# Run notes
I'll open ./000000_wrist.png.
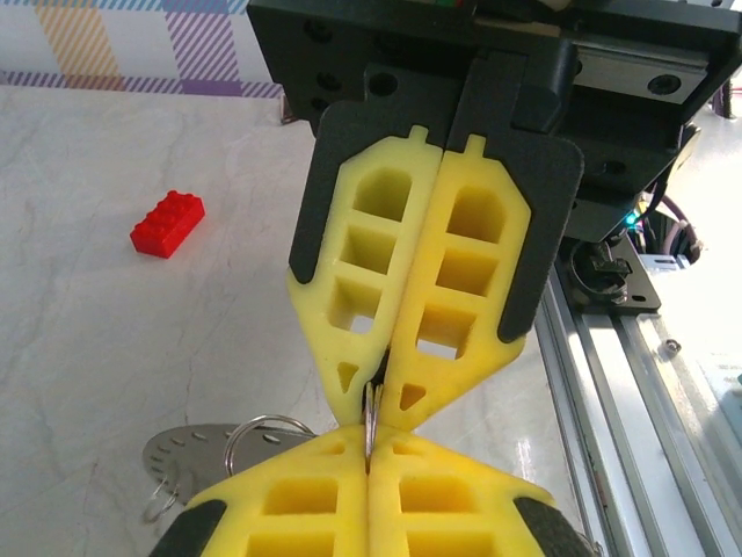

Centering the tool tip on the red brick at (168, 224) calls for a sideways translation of 6.5 inches to the left.
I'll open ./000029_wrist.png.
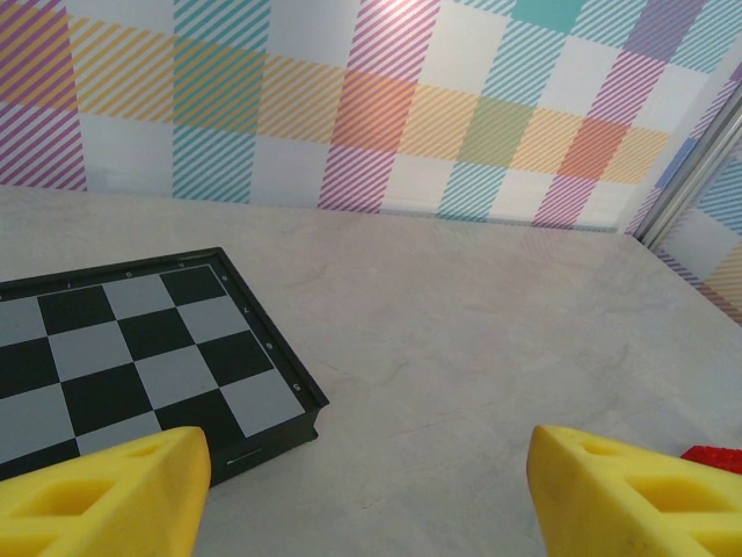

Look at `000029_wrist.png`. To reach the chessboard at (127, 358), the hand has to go left.
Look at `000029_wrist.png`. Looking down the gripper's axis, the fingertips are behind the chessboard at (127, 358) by 6.6 inches.
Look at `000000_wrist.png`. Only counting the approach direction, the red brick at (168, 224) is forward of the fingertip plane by 11.6 inches.
